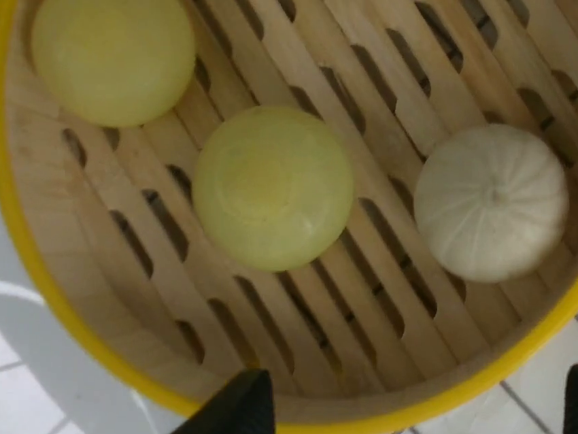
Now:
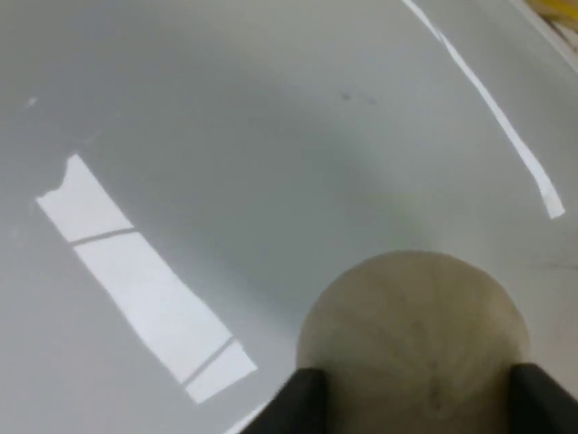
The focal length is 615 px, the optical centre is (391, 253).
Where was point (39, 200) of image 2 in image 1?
out of view
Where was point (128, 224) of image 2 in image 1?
out of view
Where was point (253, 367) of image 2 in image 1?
out of view
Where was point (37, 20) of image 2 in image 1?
out of view
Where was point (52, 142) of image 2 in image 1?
out of view
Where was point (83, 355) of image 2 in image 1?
out of view
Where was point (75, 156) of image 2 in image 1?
out of view
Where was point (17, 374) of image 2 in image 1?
out of view
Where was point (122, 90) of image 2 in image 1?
out of view
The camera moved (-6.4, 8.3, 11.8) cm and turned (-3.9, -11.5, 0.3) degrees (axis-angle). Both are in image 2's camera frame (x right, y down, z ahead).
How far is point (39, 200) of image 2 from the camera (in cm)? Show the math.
Match in image 1: out of view, so can't triangulate
Depth by eye: about 22.0 cm
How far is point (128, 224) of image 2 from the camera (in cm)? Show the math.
Match in image 1: out of view, so can't triangulate
Depth by eye: about 21.0 cm
